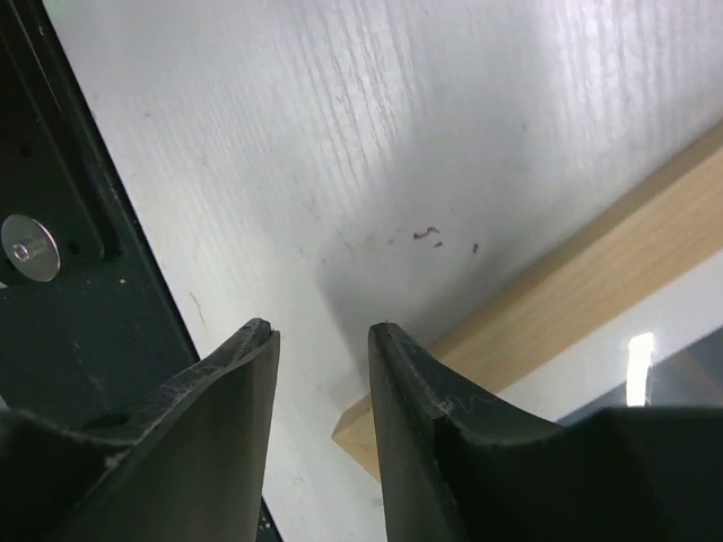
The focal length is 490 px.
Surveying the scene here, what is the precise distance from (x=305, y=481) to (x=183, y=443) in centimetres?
17.8

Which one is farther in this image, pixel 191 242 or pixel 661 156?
pixel 191 242

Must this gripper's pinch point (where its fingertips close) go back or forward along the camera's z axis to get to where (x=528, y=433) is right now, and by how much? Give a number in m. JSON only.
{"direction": "back", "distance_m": 0.079}

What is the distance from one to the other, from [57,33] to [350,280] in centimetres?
13.6

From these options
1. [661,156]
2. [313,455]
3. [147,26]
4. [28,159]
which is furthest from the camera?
[313,455]

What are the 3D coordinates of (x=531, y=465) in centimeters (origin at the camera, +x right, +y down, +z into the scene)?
(1.4, 1.6, 4.2)

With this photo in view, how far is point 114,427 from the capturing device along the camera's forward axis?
0.069 m

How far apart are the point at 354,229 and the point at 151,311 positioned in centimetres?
9.9

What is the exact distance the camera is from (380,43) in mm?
141

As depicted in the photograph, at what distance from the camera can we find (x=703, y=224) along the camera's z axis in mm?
139

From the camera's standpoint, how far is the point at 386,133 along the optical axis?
151 millimetres

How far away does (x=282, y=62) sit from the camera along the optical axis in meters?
0.150

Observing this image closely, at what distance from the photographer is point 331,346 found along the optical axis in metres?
0.188

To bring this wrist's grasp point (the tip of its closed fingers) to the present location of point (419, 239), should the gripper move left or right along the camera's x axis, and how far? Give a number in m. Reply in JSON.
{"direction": "right", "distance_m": 0.031}

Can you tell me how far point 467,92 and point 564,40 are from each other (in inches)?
1.06

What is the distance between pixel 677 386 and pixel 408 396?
0.116m

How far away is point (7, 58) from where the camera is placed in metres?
0.161

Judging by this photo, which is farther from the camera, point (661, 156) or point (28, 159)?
point (28, 159)

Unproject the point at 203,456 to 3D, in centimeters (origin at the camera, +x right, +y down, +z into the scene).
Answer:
(-2.3, 2.7, 6.8)

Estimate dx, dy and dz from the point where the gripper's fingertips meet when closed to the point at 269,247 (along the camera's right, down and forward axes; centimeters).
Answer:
(-2.1, -2.6, 2.9)

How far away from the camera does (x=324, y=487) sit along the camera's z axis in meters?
0.219

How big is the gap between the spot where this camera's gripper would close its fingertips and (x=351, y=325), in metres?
0.034

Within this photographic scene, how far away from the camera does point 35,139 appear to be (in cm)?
17.3

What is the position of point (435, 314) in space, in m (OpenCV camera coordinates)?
(0.025, 0.015, 0.171)

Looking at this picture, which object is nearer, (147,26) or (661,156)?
(661,156)

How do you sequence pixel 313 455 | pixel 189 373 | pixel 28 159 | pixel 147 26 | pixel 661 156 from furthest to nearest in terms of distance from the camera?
pixel 313 455 → pixel 28 159 → pixel 147 26 → pixel 661 156 → pixel 189 373
